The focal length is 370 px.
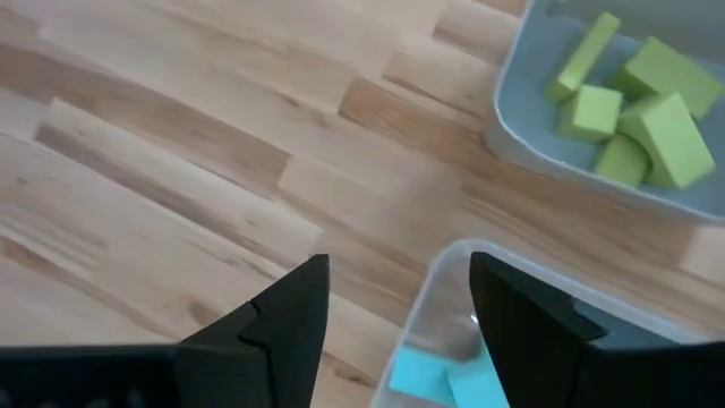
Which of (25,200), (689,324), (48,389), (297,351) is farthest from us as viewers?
(25,200)

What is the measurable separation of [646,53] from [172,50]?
0.381m

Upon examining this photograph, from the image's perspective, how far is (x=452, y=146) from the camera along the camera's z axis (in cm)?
29.9

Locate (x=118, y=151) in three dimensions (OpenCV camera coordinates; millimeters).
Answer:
(-225, -48, 326)

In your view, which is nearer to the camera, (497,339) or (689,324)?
(497,339)

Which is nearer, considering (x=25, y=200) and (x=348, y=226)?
(x=348, y=226)

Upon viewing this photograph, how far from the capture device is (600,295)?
0.893ft

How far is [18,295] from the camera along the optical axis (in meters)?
0.322

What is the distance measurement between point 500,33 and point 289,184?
215mm

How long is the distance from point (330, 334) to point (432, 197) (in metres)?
0.137

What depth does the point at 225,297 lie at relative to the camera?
30.5 centimetres

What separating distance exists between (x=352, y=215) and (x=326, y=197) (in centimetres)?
2.7

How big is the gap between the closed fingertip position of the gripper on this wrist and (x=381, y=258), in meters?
0.189

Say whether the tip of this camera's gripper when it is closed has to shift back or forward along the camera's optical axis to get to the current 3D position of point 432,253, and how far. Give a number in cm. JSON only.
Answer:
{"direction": "forward", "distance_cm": 18.4}

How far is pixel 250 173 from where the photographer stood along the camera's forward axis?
312mm

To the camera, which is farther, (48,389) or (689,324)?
(689,324)

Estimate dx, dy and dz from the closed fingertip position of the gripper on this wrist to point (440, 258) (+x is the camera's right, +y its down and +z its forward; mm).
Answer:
(44, 24, 179)

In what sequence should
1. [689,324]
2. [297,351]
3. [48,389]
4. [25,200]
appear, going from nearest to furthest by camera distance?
[48,389]
[297,351]
[689,324]
[25,200]

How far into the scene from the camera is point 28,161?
0.333 m

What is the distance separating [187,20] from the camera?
0.329 metres

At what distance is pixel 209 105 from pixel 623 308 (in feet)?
1.224

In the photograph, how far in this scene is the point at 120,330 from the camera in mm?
311

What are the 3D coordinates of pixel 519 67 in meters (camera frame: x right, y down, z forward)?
(0.121, -0.111, 0.296)

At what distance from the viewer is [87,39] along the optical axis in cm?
33.7

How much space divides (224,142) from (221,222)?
7.0cm

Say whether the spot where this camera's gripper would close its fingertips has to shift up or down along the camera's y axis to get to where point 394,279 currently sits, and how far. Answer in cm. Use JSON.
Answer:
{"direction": "down", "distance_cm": 4.1}

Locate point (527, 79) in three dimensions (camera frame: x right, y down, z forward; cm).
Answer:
(12.7, -10.1, 29.5)
